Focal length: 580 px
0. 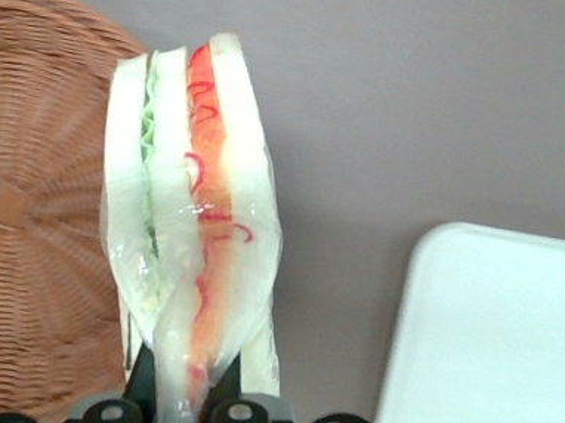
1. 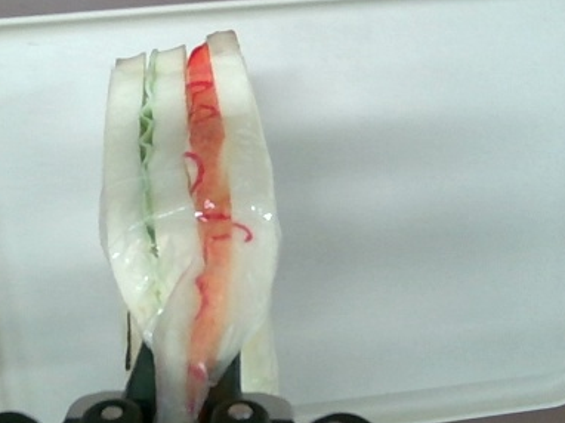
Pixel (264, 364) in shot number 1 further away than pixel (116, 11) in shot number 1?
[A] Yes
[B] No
B
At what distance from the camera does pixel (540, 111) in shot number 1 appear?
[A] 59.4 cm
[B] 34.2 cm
B
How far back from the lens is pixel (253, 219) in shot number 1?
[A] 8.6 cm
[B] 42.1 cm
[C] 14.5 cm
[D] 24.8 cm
C
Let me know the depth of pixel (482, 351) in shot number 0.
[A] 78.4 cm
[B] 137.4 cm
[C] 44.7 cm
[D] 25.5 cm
C
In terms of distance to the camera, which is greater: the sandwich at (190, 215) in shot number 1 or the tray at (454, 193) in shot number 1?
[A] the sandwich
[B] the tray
B
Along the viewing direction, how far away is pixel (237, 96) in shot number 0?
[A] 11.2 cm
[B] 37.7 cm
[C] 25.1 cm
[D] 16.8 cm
D
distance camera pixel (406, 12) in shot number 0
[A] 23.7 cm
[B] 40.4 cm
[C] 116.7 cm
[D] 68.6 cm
B
